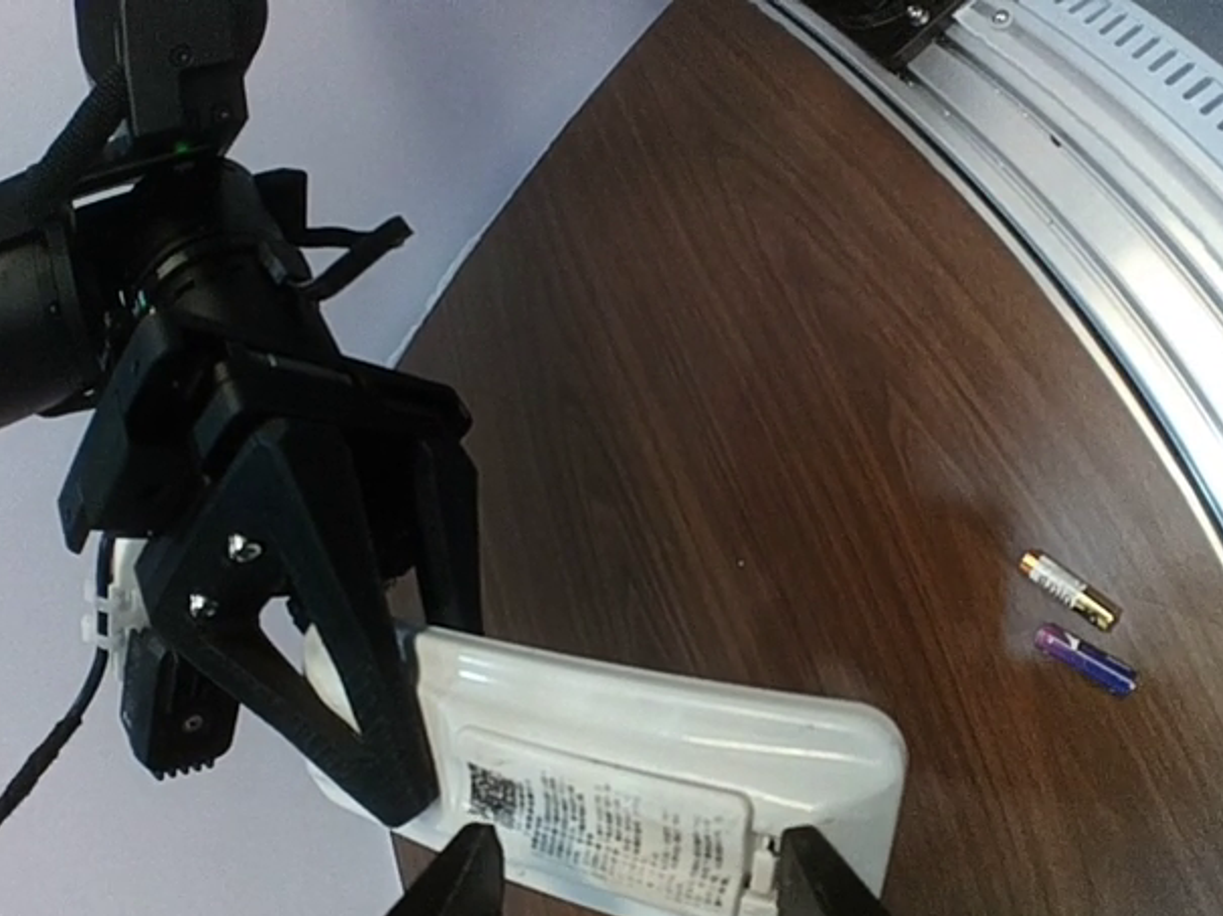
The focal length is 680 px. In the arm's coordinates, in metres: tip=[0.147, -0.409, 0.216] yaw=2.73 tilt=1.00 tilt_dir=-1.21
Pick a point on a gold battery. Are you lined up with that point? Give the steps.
Gold battery: at (1070, 589)
Spot straight below the gripper: (684, 846)
Gap right in the picture ≈ 0.023 m
Gap up in the picture ≈ 0.049 m
Picture right, in the arm's axes = (cos(yaw), sin(yaw)) = (cos(2.73), sin(2.73)) = (-0.916, 0.400)
Picture up, in the arm's axes = (-sin(yaw), cos(yaw)) = (-0.400, -0.916)
Move = gap right · picture right + gap up · picture up = 0.023 · (-0.916, 0.400) + 0.049 · (-0.400, -0.916) = (-0.041, -0.036) m
New position = tip + move = (0.147, -0.409) + (-0.041, -0.036) = (0.106, -0.445) m
Length of the move = √((-0.041)² + (-0.036)²) = 0.055 m
Lined up (within 0.02 m)? 0.055 ≥ 0.02, so no
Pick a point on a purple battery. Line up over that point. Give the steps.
Purple battery: at (1084, 658)
Spot straight below the gripper: (684, 846)
Gap right in the picture ≈ 0.027 m
Gap up in the picture ≈ 0.024 m
Picture right, in the arm's axes = (cos(yaw), sin(yaw)) = (cos(2.73), sin(2.73)) = (-0.916, 0.400)
Picture up, in the arm's axes = (-sin(yaw), cos(yaw)) = (-0.400, -0.916)
Move = gap right · picture right + gap up · picture up = 0.027 · (-0.916, 0.400) + 0.024 · (-0.400, -0.916) = (-0.034, -0.011) m
New position = tip + move = (0.147, -0.409) + (-0.034, -0.011) = (0.113, -0.420) m
Length of the move = √((-0.034)² + (-0.011)²) = 0.036 m
Lined up before the move (within 0.02 m)? 0.036 ≥ 0.02, so no
